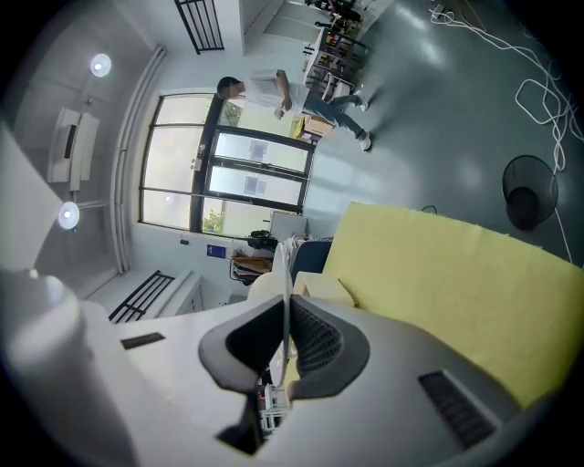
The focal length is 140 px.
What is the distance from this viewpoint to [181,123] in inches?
95.69

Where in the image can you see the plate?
(284, 265)

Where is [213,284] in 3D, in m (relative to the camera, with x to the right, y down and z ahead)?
(-2.101, 1.444, 3.331)

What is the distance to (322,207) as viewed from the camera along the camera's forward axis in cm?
237.7

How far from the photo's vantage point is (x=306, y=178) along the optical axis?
3.311 meters

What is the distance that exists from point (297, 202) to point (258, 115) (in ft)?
7.917

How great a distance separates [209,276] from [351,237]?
389.1cm

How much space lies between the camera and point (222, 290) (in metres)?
3.431

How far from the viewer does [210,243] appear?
3.065 metres

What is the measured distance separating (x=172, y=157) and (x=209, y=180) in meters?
1.266

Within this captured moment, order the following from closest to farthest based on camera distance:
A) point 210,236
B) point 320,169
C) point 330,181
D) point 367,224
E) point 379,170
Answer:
1. point 367,224
2. point 379,170
3. point 330,181
4. point 320,169
5. point 210,236

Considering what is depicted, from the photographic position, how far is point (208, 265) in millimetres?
3189

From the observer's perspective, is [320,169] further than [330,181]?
Yes

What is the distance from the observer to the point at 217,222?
3281 mm

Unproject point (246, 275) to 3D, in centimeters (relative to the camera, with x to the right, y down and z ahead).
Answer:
(-96.6, 99.5, 289.9)

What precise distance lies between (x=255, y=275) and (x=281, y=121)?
3.705 metres

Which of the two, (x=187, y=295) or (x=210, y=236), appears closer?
(x=187, y=295)

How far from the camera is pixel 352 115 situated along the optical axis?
1599 mm
